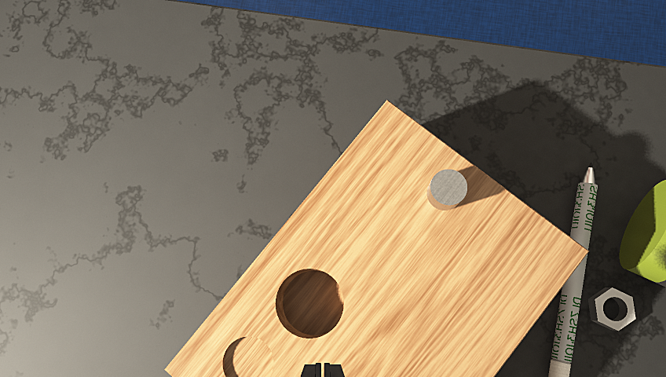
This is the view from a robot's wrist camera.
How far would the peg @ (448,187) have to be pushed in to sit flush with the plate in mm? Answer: 16
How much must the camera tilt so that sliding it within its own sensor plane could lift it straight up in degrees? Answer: 79
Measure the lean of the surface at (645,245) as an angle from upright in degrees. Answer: 0
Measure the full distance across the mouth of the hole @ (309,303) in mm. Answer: 30
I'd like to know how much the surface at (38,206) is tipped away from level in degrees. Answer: 0
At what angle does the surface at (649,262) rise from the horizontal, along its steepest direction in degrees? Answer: 57
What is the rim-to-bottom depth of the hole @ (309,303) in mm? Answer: 22
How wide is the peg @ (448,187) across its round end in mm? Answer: 15
